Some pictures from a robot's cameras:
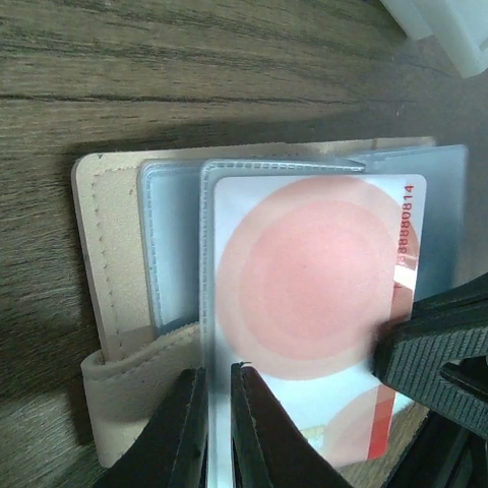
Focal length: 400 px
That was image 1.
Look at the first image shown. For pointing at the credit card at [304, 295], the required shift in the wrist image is up.
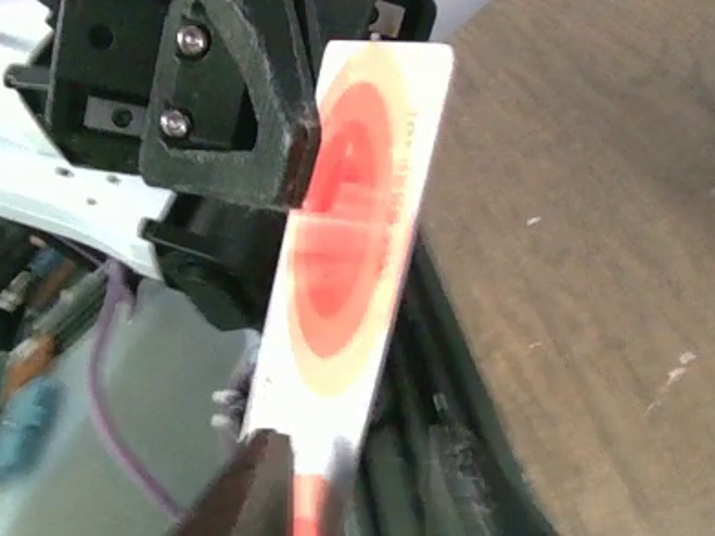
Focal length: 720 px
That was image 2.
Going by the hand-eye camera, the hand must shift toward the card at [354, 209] up.
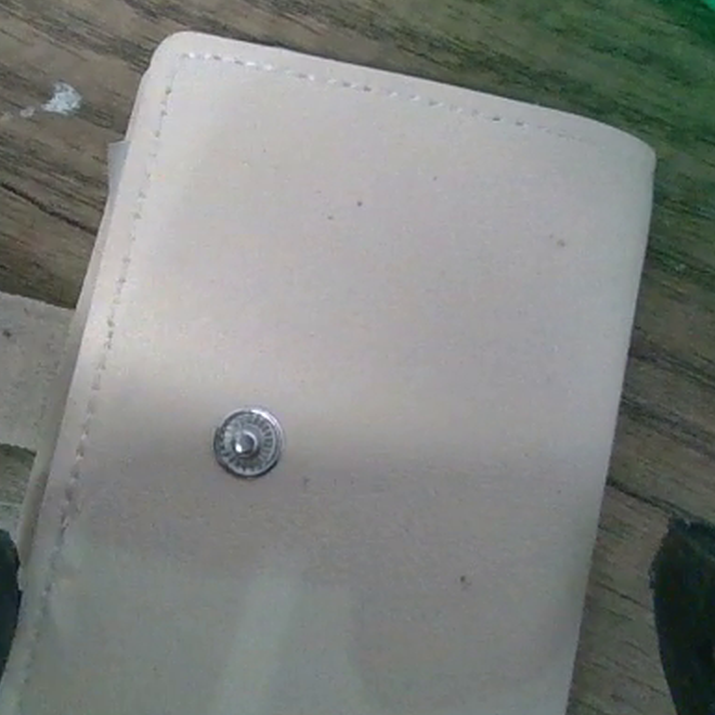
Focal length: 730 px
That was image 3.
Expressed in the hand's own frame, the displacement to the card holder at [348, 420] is 0.00 m right, 0.02 m up and 0.01 m forward.
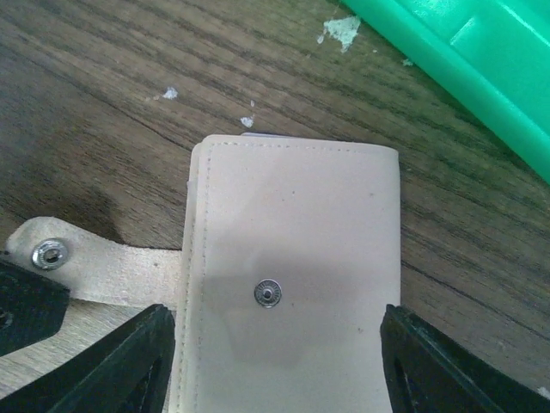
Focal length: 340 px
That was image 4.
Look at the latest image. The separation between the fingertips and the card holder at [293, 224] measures 0.03 m.
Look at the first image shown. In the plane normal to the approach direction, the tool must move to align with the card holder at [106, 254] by 0.02 m left and 0.03 m up.
